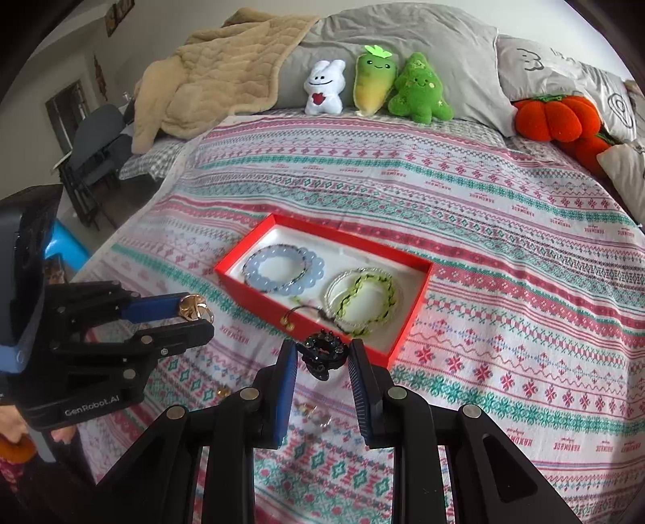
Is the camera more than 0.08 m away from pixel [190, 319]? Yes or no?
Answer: yes
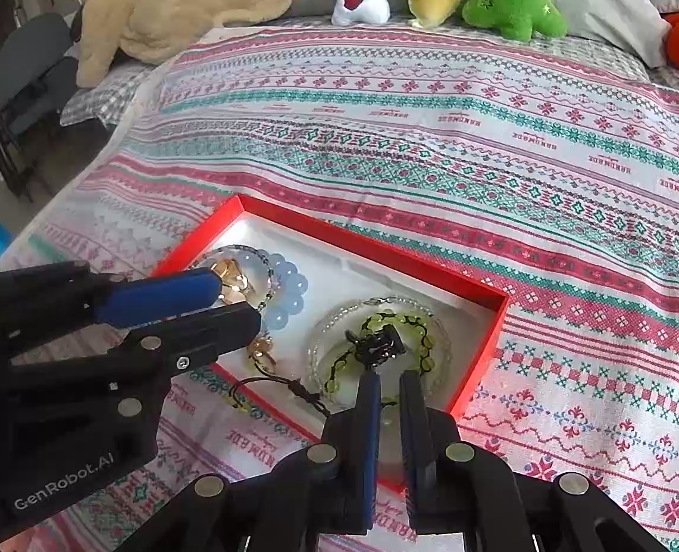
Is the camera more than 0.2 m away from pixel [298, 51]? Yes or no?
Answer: yes
